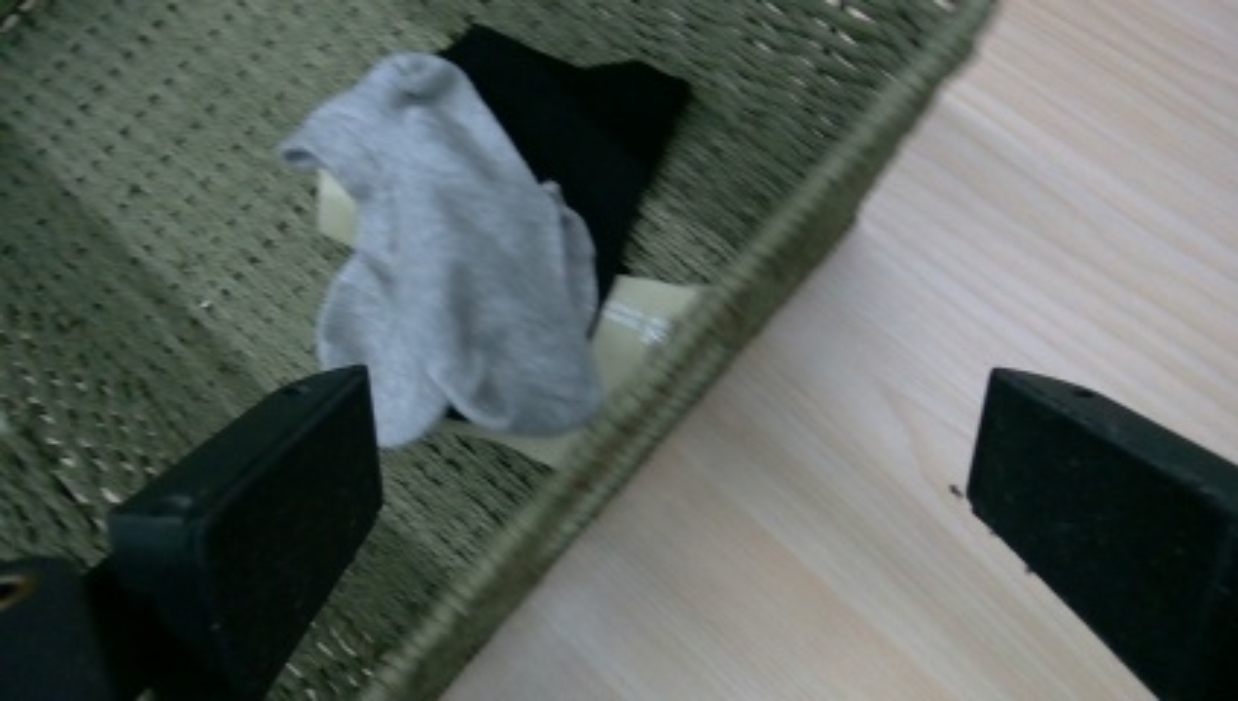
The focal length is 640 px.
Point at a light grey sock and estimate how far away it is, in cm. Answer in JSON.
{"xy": [462, 296], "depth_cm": 19.0}
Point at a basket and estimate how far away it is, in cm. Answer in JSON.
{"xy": [170, 264], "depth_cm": 28.0}
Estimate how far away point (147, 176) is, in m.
0.291
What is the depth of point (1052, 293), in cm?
23.5
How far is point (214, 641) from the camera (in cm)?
5.9
